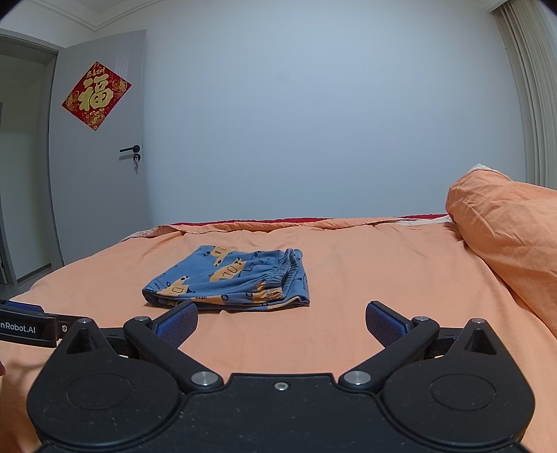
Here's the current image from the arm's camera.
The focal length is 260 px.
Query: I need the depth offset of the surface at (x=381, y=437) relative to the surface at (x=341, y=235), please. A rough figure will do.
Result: -60 centimeters
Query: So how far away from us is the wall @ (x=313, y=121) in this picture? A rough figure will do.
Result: 157 centimeters
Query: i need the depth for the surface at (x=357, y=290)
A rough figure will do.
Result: 37 centimeters
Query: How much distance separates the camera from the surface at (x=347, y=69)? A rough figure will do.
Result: 145 centimeters
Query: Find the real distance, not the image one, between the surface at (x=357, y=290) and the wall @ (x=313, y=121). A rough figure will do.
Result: 147 centimeters
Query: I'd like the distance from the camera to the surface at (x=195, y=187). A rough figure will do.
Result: 175 centimeters
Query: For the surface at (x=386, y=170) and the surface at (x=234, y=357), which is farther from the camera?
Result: the surface at (x=386, y=170)
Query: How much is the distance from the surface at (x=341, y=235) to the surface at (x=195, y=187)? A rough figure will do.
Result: 140 centimeters
